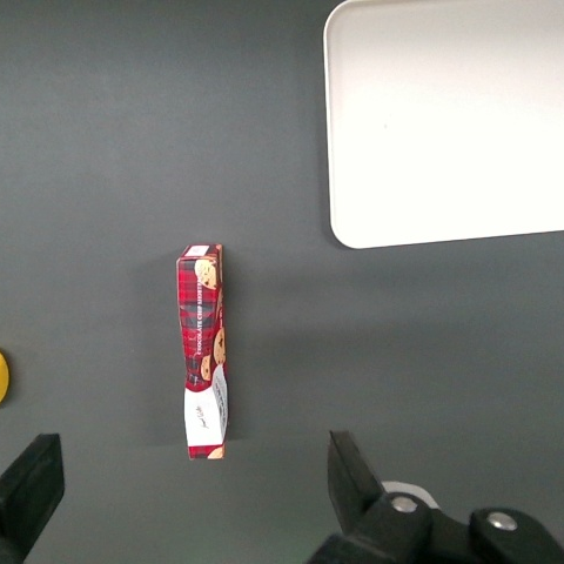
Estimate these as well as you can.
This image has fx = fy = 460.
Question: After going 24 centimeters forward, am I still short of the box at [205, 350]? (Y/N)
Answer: Y

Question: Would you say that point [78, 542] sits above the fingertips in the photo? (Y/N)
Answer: N

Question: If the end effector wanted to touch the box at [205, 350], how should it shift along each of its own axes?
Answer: left by 0.7 centimeters / down by 6.6 centimeters / forward by 31.0 centimeters

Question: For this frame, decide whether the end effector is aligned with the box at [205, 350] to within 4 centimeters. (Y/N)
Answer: N

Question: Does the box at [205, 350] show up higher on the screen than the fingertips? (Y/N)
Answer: Y

